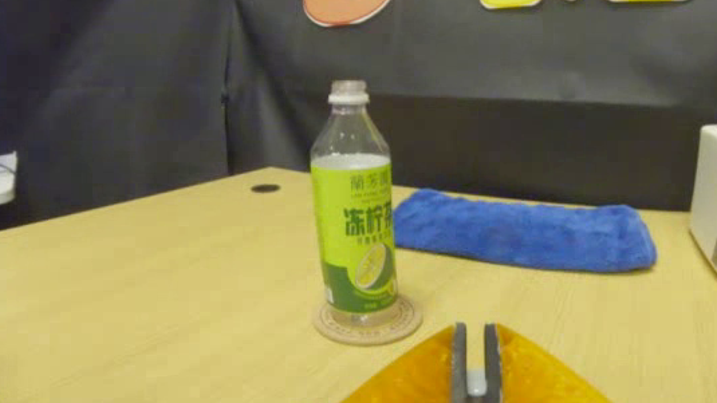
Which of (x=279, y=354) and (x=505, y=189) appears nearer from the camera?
(x=279, y=354)

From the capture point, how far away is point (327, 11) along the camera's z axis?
34.21 inches

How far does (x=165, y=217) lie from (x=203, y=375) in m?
0.438

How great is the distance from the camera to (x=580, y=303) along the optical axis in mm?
332

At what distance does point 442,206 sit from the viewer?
59.0 cm

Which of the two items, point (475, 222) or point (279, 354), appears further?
point (475, 222)

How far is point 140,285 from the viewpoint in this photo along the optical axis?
40.7 centimetres

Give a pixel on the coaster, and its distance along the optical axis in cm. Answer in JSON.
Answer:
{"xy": [366, 323], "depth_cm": 33.1}

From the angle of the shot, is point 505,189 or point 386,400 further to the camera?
point 505,189

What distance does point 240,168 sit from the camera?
1173 millimetres

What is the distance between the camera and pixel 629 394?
20.7 centimetres

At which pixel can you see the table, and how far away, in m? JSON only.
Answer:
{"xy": [157, 346], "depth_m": 0.300}

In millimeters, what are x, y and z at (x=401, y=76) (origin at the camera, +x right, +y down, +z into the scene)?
(73, -259, 753)

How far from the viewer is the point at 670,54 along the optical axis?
433 millimetres

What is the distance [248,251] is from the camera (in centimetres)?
50.9

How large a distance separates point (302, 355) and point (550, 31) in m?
0.593

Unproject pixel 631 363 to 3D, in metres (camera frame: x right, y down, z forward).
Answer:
(0.178, 0.140, 0.236)

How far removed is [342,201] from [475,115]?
0.442 metres

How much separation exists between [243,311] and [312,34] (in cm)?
75.1
